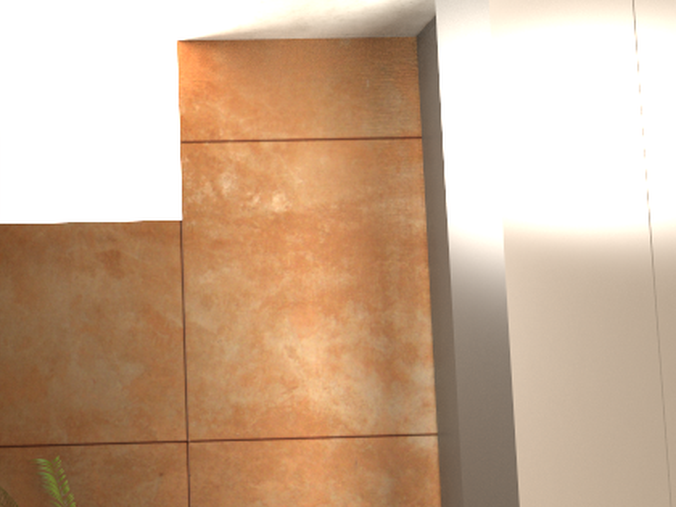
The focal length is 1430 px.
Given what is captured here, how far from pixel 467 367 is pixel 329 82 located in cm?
132

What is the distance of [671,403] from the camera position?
2.29m

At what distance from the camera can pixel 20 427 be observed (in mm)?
4479

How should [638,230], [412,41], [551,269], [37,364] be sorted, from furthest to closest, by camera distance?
1. [412,41]
2. [37,364]
3. [551,269]
4. [638,230]

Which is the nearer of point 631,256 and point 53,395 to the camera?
point 631,256

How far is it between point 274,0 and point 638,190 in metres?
2.11

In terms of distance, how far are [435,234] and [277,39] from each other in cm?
83

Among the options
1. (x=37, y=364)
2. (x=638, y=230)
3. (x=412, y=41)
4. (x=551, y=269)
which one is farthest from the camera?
(x=412, y=41)

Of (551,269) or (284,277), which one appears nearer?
(551,269)

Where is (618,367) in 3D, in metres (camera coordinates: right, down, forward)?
(0.47, 0.19, 2.51)

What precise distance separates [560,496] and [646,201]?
72cm

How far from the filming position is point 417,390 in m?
4.71

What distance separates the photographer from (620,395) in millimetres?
2504

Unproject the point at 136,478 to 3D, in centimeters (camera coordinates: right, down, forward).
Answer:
(-64, 72, 453)

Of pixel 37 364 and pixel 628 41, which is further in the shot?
pixel 37 364

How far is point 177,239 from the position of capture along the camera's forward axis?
4627 millimetres

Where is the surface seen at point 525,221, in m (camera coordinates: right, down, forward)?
(0.38, -0.07, 2.99)

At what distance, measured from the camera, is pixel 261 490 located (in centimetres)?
459

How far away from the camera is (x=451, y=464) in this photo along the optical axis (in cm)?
453

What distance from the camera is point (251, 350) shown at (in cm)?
463

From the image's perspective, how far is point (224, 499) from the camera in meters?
4.57

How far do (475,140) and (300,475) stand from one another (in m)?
1.39

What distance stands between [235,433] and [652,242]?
97.3 inches
